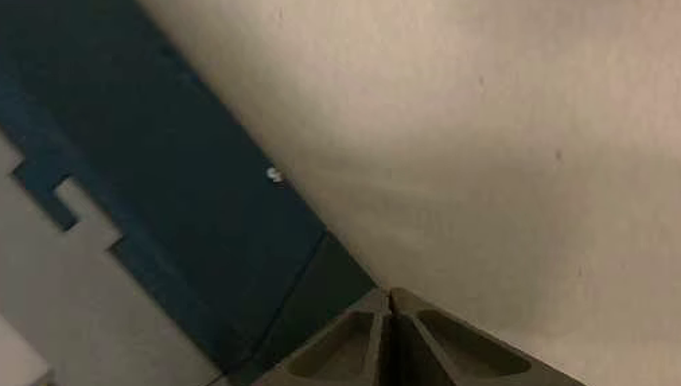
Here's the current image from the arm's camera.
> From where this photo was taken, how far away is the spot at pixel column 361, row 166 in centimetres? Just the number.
18.7
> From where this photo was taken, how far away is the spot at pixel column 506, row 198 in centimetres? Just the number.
18.0
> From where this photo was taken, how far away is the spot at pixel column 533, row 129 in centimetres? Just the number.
17.2
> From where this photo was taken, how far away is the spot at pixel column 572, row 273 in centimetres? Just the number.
18.3
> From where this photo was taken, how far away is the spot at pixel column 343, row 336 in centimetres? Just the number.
10.5
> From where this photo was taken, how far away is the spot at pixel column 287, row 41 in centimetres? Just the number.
18.0
